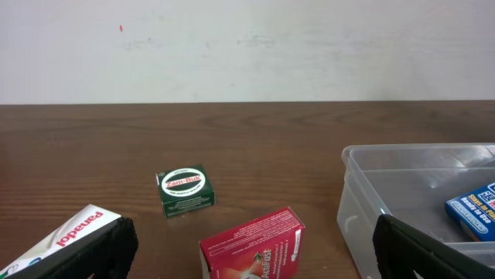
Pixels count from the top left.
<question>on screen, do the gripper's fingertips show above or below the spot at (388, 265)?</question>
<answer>Above</answer>
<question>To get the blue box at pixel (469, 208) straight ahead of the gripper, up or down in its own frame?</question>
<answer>down</answer>
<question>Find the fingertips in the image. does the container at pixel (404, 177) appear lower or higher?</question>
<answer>Higher</answer>
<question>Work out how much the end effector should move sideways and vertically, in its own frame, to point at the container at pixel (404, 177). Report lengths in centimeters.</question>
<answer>right: 18, down: 10</answer>
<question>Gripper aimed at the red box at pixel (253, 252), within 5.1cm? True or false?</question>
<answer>False</answer>
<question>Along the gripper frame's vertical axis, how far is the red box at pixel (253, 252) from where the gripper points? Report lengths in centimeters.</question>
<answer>down: 9</answer>
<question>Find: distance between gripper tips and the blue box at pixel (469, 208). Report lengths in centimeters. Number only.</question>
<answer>32</answer>
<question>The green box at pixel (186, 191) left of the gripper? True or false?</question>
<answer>True</answer>
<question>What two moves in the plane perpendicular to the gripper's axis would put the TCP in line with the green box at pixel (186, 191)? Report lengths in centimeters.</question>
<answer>left: 8, down: 12</answer>
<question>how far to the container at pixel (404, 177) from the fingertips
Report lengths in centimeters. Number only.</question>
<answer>27</answer>
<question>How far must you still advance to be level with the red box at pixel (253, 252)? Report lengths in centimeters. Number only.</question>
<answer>7</answer>
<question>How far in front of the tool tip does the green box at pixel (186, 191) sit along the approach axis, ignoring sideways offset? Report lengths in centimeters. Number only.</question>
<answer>18</answer>
